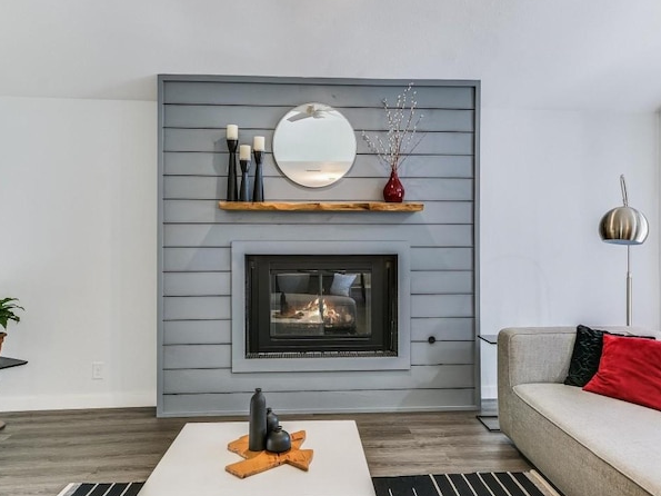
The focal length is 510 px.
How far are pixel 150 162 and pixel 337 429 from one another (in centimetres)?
240

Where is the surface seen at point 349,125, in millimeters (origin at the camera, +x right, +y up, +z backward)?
(130, 842, -3485)

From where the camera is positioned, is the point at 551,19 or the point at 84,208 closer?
the point at 551,19

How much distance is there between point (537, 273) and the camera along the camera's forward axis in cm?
384

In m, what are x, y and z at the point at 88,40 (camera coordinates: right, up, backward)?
(-1.47, 1.26, -3.11)

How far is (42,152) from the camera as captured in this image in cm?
360

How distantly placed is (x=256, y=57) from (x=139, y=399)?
2486mm

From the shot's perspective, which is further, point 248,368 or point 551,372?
point 248,368

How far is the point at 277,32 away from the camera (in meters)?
3.09

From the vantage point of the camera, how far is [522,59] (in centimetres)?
331

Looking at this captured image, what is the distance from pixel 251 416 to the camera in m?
1.97

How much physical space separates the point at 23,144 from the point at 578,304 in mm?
4194

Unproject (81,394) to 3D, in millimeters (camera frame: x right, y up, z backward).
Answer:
(-1744, -1024, -3617)

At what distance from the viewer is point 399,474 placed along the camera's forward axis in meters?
2.51

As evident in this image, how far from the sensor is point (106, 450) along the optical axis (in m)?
2.86

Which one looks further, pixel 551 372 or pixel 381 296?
pixel 381 296

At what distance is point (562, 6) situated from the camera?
9.57ft

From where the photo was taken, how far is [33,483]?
2476 mm

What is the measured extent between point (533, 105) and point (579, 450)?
261cm

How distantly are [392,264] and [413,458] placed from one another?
4.32ft

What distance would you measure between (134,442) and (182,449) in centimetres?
116
